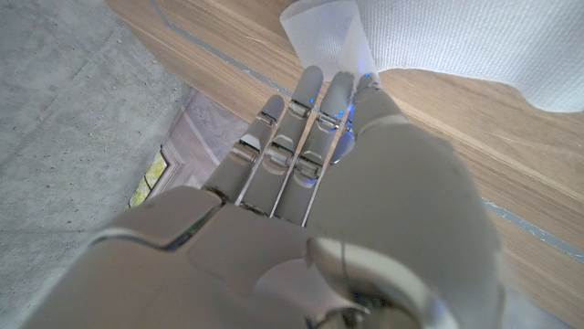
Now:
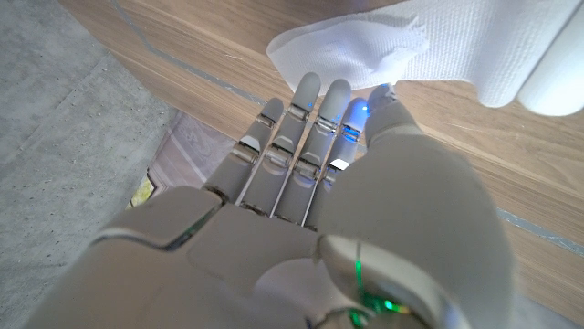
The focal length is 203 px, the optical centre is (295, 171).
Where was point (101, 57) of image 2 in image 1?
[115, 27]
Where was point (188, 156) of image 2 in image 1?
[201, 136]
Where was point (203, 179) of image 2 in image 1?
[215, 161]
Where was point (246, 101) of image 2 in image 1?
[264, 86]
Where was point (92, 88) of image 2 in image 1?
[107, 60]
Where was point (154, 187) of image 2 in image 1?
[167, 165]
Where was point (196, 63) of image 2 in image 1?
[214, 42]
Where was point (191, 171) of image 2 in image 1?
[203, 151]
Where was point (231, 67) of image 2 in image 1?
[251, 49]
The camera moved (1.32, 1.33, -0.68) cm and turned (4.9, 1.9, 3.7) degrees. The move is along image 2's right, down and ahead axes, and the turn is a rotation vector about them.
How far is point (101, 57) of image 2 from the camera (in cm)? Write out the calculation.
Same point in image 1: (115, 27)
Lens distortion: small, but non-square pixels can throw off triangulation
Depth ≈ 45.8 cm
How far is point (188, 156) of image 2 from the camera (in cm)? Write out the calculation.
Same point in image 1: (201, 136)
Lens distortion: small
With the camera's turn undone = (201, 136) rotated by (-4.9, -1.9, -3.7) degrees = (192, 160)
Shift in x = 192 − 188 = 4 px, too small to triangulate
Depth ≈ 55.3 cm
